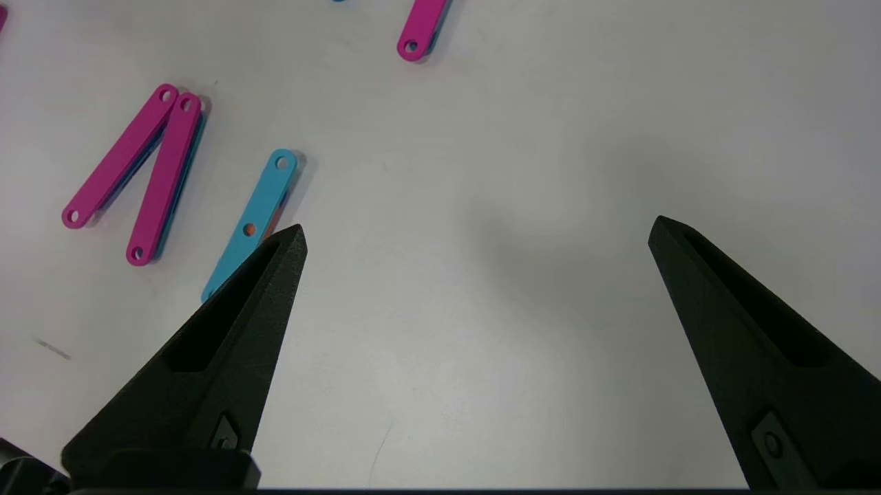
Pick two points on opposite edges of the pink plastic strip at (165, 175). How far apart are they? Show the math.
True size ≈ 12.8 cm
Edge pixels: (137, 265), (192, 94)
Apparent size = √((192 - 137)² + (265 - 94)²) = 180 px
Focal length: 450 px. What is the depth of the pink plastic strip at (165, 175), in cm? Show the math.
Depth = focal length · true size / apparent size = 450 · 12.8 / 180 = 32.0 cm
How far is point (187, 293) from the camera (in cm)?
31.6
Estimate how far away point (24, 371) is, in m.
0.331
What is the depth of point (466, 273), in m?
0.283
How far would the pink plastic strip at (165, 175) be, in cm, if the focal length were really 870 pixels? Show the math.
Depth = focal length · true size / apparent size = 870 · 12.8 / 180 = 61.9 cm
